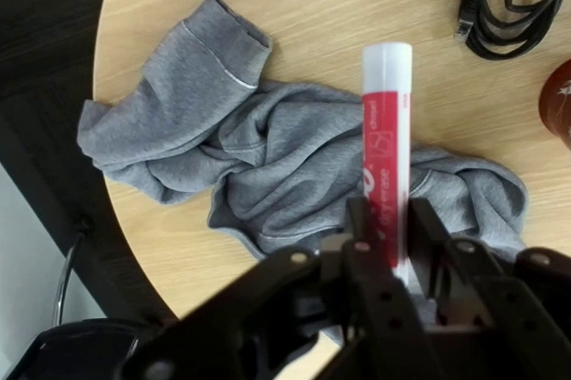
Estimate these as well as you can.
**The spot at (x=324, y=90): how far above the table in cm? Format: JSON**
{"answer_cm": 1.8}

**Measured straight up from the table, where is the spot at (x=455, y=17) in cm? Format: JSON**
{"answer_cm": 0.0}

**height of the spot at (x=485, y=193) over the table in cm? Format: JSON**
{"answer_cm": 3.4}

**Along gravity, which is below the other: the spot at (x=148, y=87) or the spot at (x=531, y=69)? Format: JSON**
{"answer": "spot at (x=531, y=69)"}

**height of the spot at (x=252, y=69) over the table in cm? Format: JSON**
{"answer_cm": 4.5}

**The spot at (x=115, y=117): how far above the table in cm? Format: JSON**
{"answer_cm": 4.5}

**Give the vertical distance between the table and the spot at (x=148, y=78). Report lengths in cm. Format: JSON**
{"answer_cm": 3.7}

